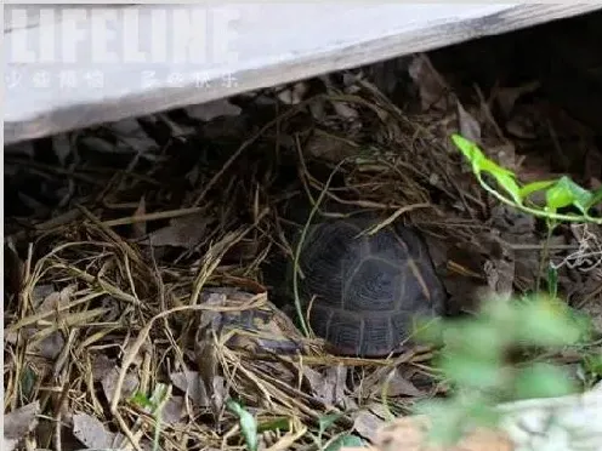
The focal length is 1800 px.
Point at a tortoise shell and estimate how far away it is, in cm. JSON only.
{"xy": [367, 285], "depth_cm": 160.5}
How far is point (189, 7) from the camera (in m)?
1.26
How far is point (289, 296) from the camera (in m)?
1.60
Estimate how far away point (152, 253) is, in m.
1.56
